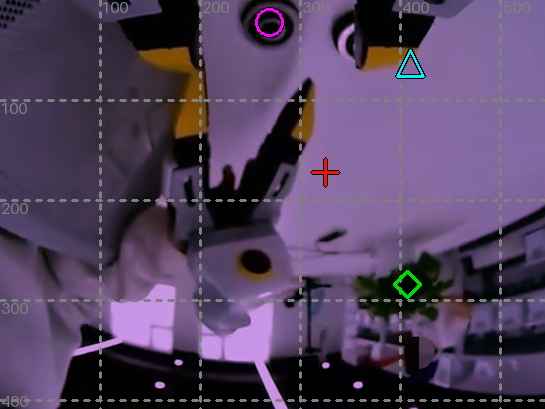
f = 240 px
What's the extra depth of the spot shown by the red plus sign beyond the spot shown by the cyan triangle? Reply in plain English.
Approximately 19.3 cm.
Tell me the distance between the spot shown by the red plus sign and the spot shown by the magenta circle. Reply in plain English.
They're about 25.3 cm apart.
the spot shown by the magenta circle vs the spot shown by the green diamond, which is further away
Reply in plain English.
That would be the spot shown by the green diamond.
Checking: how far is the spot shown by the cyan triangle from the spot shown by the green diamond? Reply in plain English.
~69.1 cm
